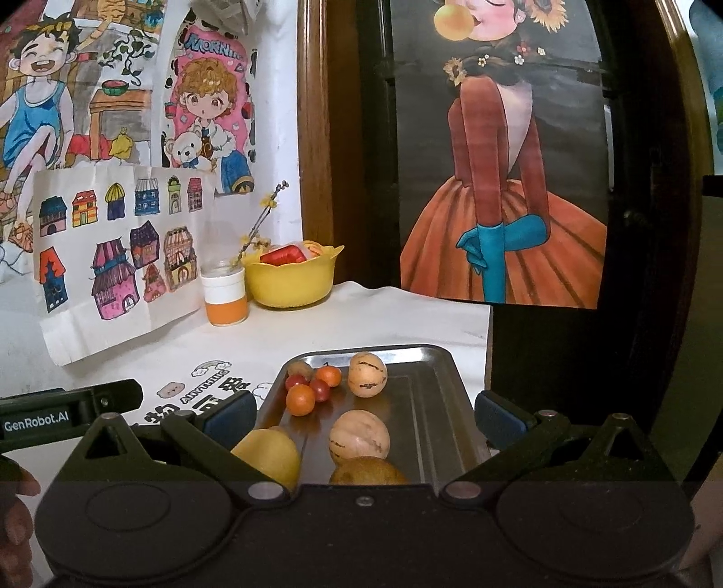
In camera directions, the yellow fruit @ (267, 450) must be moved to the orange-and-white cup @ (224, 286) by 17.2 centimetres left, 13.5 centimetres up and 33.0 centimetres forward.
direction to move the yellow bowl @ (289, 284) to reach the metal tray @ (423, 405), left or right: right
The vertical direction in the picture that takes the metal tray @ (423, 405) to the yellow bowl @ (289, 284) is up.
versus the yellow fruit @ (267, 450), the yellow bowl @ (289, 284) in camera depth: farther
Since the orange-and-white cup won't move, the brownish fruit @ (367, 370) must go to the left in the image to meet it.
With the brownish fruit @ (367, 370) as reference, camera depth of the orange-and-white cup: farther.
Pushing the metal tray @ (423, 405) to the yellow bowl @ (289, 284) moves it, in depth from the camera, farther
